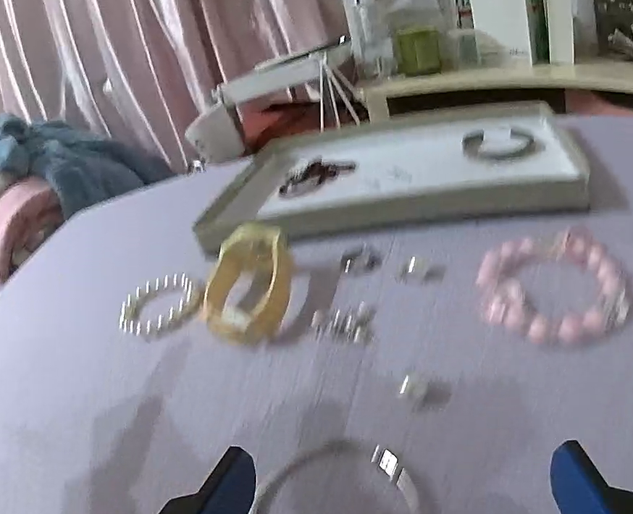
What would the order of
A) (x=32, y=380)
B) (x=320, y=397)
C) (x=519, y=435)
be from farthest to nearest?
(x=32, y=380) > (x=320, y=397) > (x=519, y=435)

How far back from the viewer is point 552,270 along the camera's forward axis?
0.22 meters

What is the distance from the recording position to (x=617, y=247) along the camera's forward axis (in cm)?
21.9

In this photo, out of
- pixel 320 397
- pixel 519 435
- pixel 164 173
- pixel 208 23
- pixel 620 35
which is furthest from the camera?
pixel 164 173

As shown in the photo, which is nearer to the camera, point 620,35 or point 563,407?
point 563,407

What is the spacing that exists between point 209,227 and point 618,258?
0.28m

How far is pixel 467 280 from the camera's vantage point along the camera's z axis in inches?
9.28

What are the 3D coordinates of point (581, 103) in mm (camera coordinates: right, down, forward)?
(450, -296, 663)

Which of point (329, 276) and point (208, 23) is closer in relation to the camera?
point (329, 276)

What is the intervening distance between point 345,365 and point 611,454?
0.418 ft

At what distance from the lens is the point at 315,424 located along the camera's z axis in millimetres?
186

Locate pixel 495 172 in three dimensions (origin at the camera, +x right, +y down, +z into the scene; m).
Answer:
(0.140, -0.072, 0.336)

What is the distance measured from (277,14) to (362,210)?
95.3cm

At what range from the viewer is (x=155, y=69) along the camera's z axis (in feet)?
3.74

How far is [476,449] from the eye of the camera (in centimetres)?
15.0

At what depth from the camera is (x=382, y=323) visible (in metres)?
0.23

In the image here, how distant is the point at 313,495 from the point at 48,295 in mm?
432

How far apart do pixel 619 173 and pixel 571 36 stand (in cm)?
57.5

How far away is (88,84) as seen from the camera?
49.04 inches

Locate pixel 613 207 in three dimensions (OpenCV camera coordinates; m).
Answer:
(0.196, -0.041, 0.253)

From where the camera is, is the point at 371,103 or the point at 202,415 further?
the point at 371,103

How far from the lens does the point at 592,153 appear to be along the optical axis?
0.33 meters

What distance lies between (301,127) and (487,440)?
0.82m
